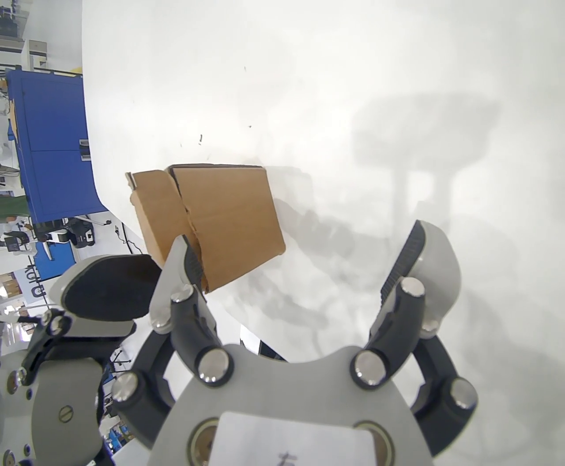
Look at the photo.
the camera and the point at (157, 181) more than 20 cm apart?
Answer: No.
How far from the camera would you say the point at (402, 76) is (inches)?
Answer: Around 4.6 in.
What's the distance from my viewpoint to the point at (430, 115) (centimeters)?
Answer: Around 11.3 cm.
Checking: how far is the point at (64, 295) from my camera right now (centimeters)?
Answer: Around 9.0 cm.
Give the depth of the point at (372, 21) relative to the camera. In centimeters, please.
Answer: Around 11.7 cm.
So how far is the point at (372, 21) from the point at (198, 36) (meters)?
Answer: Around 0.175 m.
